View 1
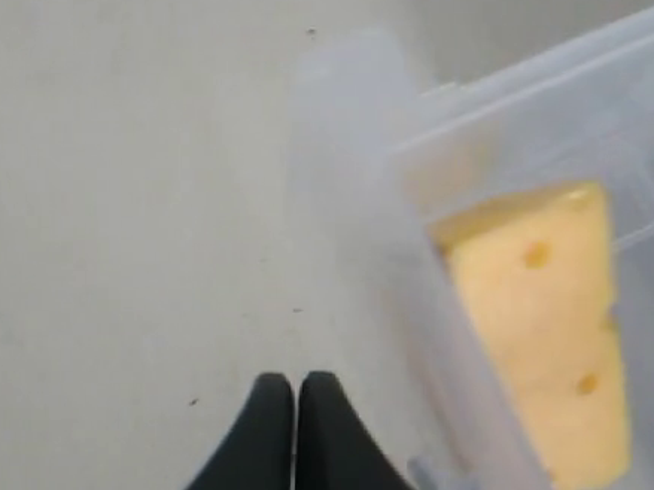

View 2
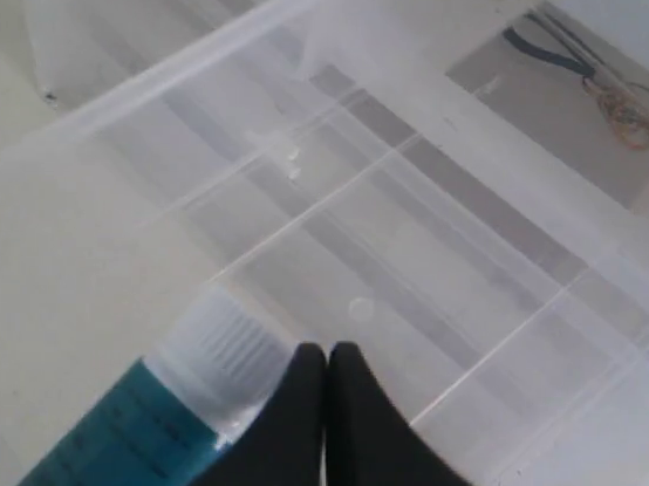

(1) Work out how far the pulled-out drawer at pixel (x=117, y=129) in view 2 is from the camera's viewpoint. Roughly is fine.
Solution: The pulled-out drawer at pixel (x=117, y=129) in view 2 is at a depth of 36 centimetres.
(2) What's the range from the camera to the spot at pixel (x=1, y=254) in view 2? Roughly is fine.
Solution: The spot at pixel (x=1, y=254) in view 2 appears at a camera distance of 30 centimetres.
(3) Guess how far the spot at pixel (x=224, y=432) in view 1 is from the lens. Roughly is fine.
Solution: Measured from the camera, the spot at pixel (x=224, y=432) in view 1 is 26 centimetres away.
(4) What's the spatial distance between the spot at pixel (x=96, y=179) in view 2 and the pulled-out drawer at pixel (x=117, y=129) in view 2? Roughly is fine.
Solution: distance from the spot at pixel (x=96, y=179) in view 2 to the pulled-out drawer at pixel (x=117, y=129) in view 2 is roughly 4 centimetres
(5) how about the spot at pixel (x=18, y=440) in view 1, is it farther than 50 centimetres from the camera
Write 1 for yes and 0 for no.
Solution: 0
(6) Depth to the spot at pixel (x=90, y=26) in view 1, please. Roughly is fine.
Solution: The range from the camera to the spot at pixel (x=90, y=26) in view 1 is 31 centimetres.
